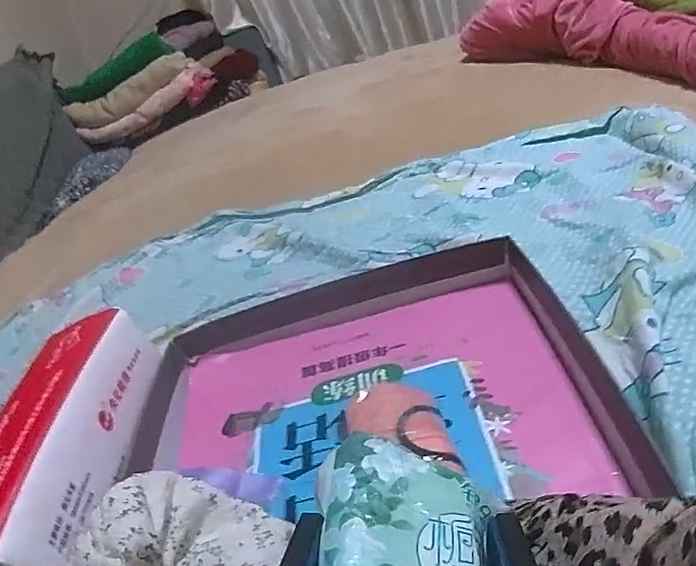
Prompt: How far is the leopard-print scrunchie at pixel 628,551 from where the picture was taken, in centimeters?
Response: Looks like 8.9 centimeters.

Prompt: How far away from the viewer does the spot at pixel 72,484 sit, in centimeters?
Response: Depth: 19.8 centimeters.

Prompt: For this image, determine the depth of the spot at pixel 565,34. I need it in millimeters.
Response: 798 millimeters from the camera.

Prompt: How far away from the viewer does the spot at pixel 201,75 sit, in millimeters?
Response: Roughly 1818 millimeters.

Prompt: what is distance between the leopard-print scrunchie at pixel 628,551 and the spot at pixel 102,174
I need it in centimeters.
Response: Around 157.5 centimeters, point to point.

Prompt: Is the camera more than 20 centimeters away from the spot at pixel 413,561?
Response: no

